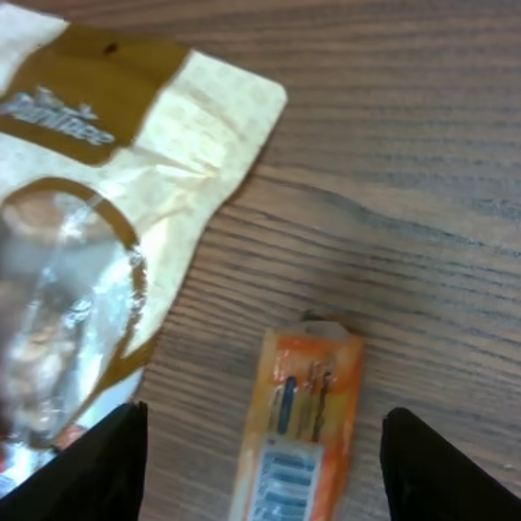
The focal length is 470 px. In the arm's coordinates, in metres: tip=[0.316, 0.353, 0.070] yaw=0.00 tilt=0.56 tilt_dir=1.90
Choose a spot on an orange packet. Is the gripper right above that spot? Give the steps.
Orange packet: pixel (293, 469)
Spot straight below the gripper: (288, 404)
Error right in the image ≈ 0.002 m
Error up in the image ≈ -0.016 m
Image right, in the arm's axes = (cos(yaw), sin(yaw)) = (cos(0.00), sin(0.00)) = (1.000, 0.000)
Image up, in the arm's axes = (-sin(yaw), cos(yaw)) = (0.000, 1.000)
Move = error right · image right + error up · image up = 0.002 · (1.000, 0.000) + (-0.016) · (0.000, 1.000) = (0.002, -0.016) m
Goal = tip + move = (0.316, 0.353) + (0.002, -0.016) = (0.318, 0.337) m
Length of the move = √(0.002² + (-0.016)²) = 0.016 m
Lined up (within 0.02 m)? 0.016 < 0.02, so yes
